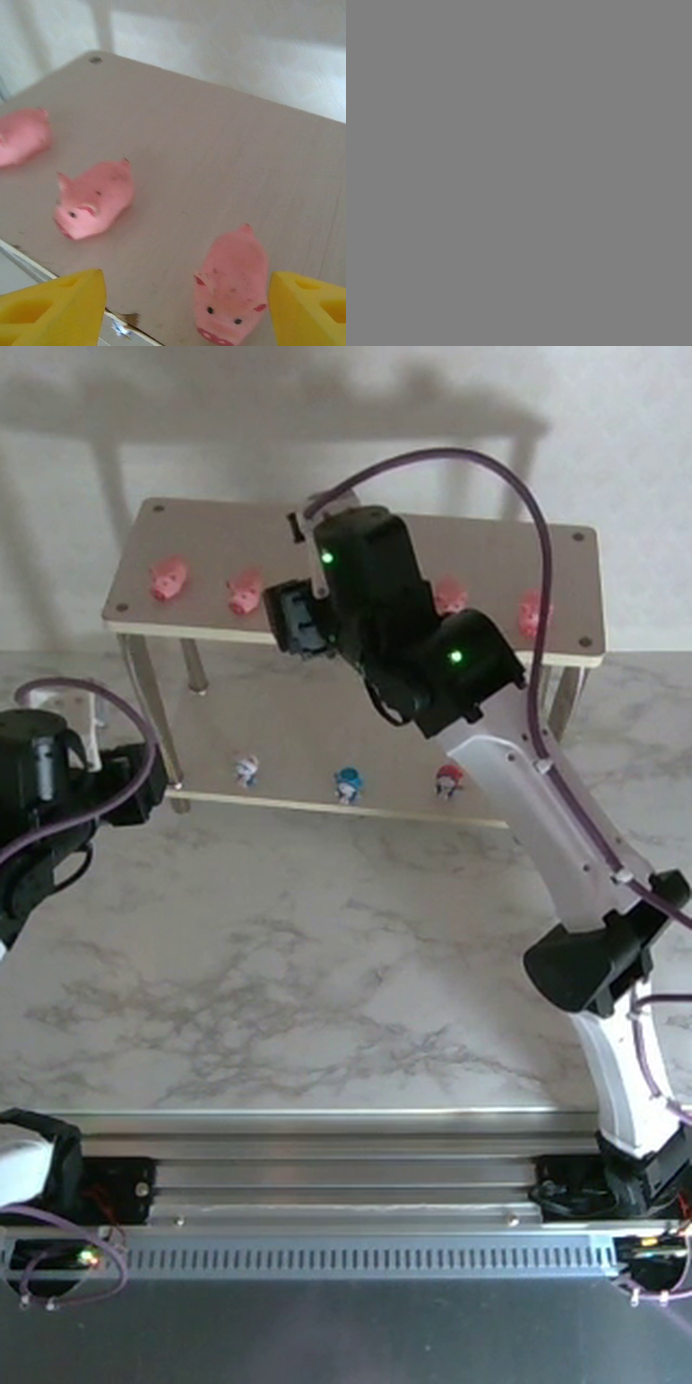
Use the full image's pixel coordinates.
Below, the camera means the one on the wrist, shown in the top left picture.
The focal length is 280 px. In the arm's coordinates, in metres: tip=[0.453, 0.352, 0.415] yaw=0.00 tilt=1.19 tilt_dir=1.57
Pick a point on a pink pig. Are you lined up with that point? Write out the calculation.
Pink pig: at (232, 285)
Spot straight below the gripper: (186, 326)
Offset right in the picture ≈ 0.019 m
Offset up in the picture ≈ 0.009 m
Picture right, in the arm's axes = (cos(yaw), sin(yaw)) = (cos(0.00), sin(0.00)) = (1.000, 0.000)
Picture up, in the arm's axes = (-sin(yaw), cos(yaw)) = (0.000, 1.000)
Move = offset right × picture right + offset up × picture up = 0.019 × (1.000, 0.000) + 0.009 × (0.000, 1.000) = (0.019, 0.009) m
Goal = tip + move = (0.453, 0.352) + (0.019, 0.009) = (0.472, 0.361) m
Length of the move = √(0.019² + 0.009²) = 0.021 m
Lined up (within 0.02 m)? 0.021 ≥ 0.02, so no
